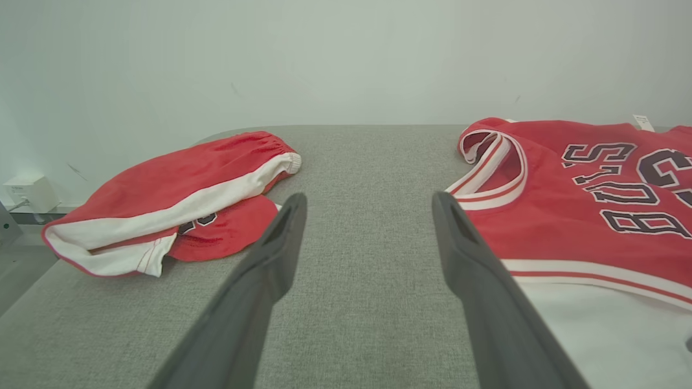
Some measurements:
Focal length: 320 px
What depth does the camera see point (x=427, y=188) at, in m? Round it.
I'd estimate 0.32 m.
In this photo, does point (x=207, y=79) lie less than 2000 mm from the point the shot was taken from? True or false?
true
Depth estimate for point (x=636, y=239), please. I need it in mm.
Looks like 224 mm.
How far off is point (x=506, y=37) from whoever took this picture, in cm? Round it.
Maybe 56 cm.
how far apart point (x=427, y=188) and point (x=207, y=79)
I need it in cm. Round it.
Close to 54 cm.
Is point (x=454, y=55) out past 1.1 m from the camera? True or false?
false
